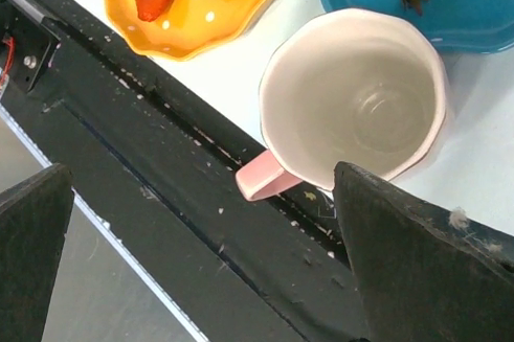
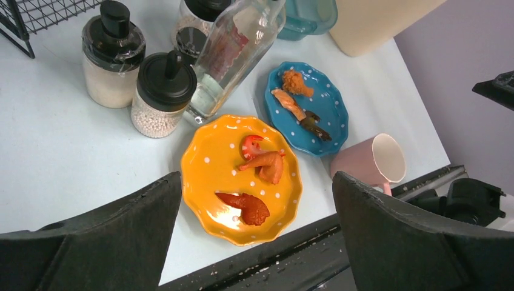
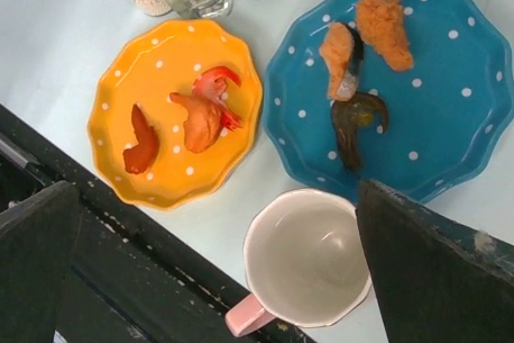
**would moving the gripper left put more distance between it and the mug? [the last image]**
yes

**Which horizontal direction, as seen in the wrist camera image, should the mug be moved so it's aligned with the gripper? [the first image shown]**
left

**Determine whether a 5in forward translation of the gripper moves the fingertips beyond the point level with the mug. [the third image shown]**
yes

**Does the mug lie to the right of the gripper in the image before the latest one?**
yes

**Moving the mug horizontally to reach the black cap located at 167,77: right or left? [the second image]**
left

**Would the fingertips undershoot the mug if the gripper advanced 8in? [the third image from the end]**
no

